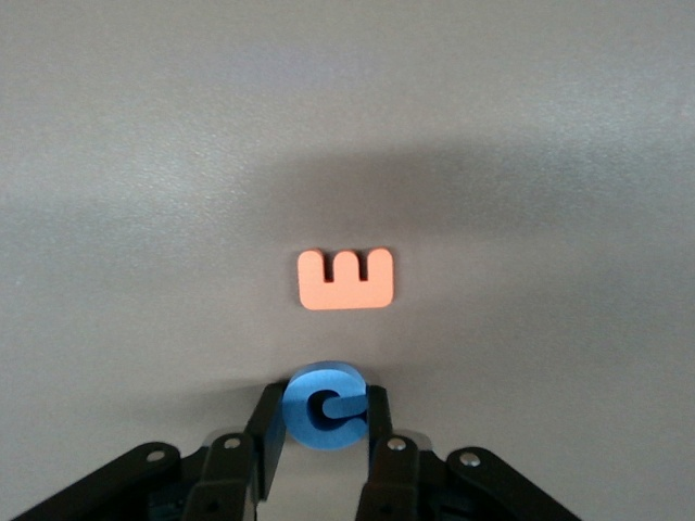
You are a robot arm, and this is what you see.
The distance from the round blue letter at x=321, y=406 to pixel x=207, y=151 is 9.8 centimetres.
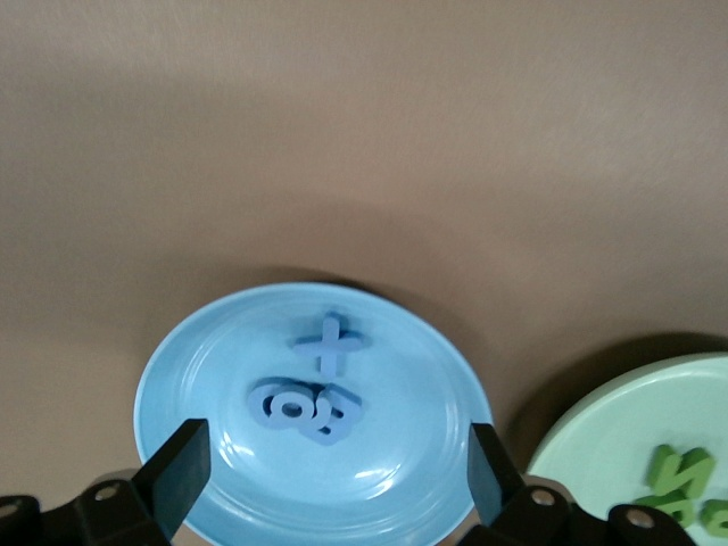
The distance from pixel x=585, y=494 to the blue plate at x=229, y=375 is 22.7 centimetres.
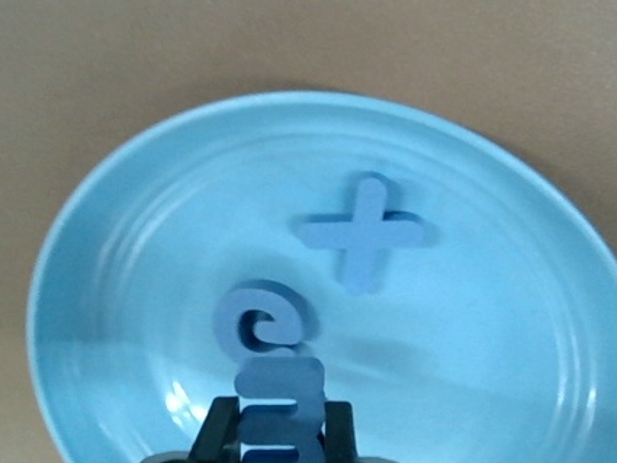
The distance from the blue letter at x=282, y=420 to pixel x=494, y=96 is 10.6 centimetres.
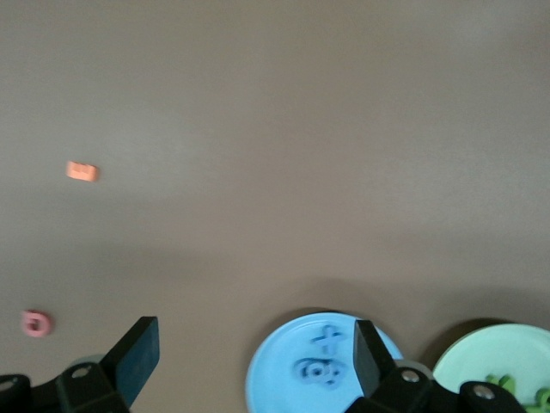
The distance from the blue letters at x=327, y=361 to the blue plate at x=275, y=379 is 7.1 centimetres.
